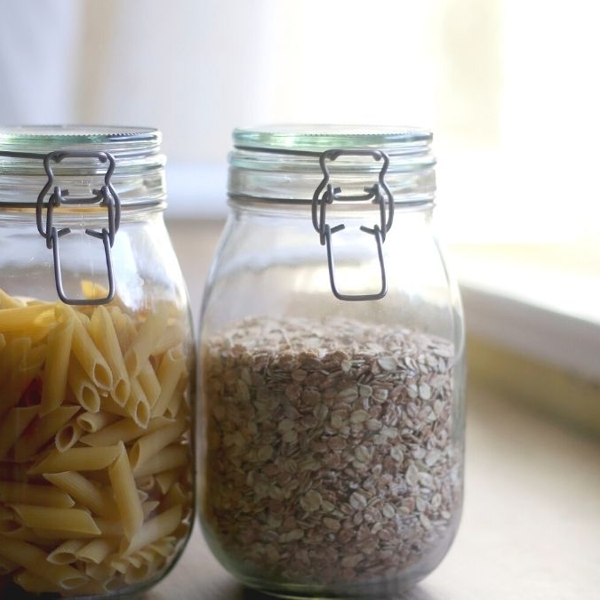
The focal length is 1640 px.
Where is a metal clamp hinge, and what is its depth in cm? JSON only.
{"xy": [369, 194], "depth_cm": 75.8}
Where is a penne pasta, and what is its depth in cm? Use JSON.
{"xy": [125, 493], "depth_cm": 73.8}
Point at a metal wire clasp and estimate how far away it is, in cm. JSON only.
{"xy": [61, 198], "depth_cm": 73.2}
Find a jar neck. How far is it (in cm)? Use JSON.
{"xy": [68, 182], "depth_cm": 74.1}
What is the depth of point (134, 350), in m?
0.741
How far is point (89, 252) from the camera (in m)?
0.760
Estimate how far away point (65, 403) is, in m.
0.725
